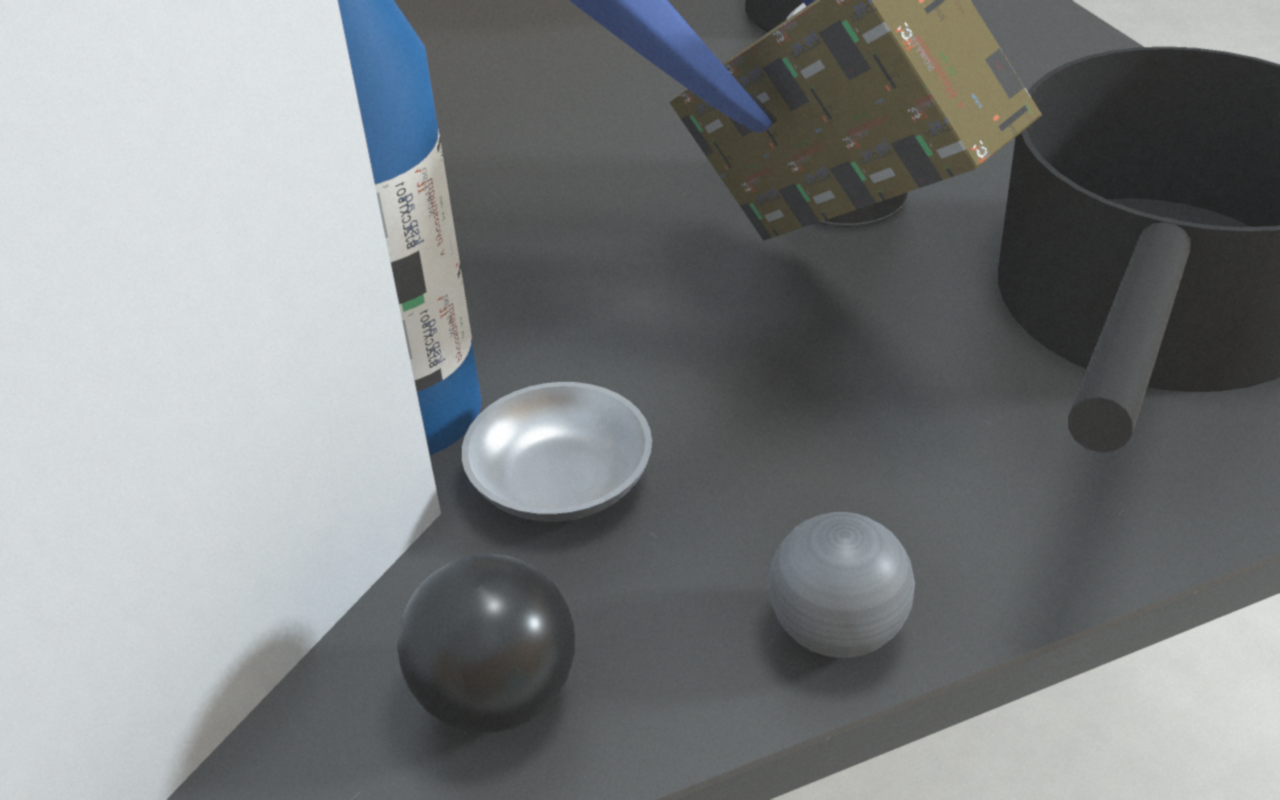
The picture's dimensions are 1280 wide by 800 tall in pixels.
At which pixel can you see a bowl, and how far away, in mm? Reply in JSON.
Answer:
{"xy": [557, 450], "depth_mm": 629}

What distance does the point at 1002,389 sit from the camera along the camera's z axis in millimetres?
654

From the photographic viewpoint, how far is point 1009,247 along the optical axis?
0.686 m

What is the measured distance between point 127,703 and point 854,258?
442 mm

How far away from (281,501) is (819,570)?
0.667 ft

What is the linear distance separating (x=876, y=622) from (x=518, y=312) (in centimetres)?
29.0

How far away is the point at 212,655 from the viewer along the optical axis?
19.64 inches

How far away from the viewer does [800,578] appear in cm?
50.9

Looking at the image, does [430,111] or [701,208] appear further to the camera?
[701,208]

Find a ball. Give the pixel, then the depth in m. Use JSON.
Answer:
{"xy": [841, 584], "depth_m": 0.502}

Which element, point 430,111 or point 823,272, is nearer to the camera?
point 430,111

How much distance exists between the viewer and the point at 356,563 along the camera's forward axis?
1.842 ft

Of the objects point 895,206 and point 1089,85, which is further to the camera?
point 895,206

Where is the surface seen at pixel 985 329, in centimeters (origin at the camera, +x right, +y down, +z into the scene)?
(17.7, -3.6, 68.9)

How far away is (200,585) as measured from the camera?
1.575 ft

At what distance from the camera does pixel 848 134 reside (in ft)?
1.873

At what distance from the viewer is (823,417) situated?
645 mm

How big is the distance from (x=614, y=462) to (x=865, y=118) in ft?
0.625

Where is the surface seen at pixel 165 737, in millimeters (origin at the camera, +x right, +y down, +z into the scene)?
(-173, 123, 491)
